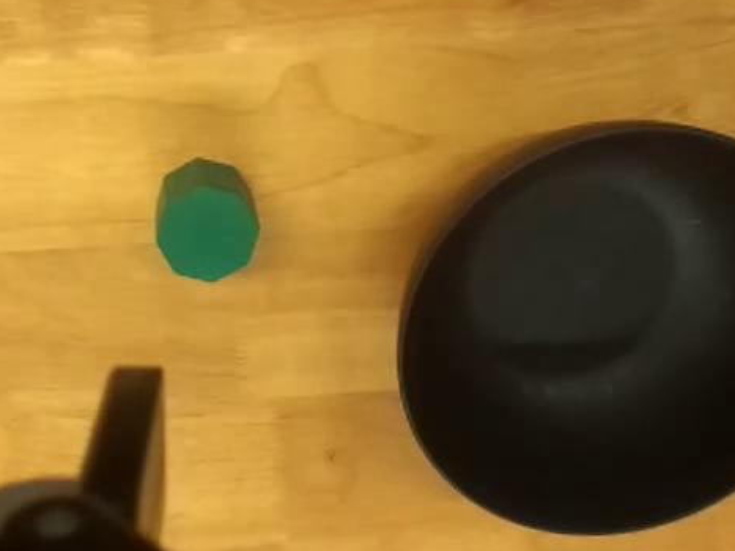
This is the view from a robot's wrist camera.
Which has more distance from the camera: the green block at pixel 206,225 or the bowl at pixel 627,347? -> The bowl.
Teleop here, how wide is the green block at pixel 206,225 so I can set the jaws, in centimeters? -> 3.8 centimeters.
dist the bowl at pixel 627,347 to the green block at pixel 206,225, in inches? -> 7.9 inches.
